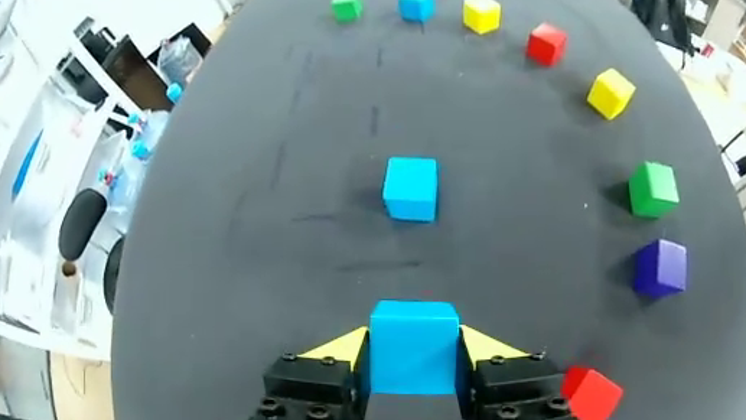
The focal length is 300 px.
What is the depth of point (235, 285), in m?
0.20
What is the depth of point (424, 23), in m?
0.30
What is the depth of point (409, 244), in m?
0.20
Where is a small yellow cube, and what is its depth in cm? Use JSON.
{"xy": [479, 10], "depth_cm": 26.2}
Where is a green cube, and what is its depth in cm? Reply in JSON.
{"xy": [652, 188], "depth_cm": 16.5}
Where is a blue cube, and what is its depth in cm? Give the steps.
Location: (409, 188)
Edges: (409, 158), (409, 220)
Apparent span = 220 - 158 = 62 px
True span: about 4.0 cm
Depth = focal length * true span / apparent span = 300 * 4.0 / 62 = 19.4 cm
